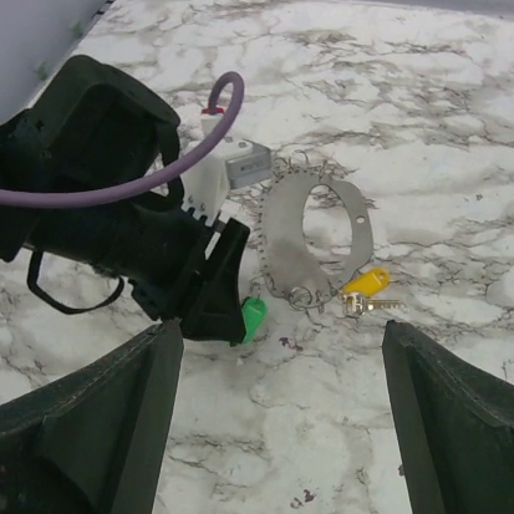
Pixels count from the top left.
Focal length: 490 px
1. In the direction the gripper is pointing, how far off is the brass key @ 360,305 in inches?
7.6 inches
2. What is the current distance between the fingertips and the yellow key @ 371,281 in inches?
13.0 inches
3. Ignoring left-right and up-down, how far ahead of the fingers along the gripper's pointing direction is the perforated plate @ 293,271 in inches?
9.4 inches
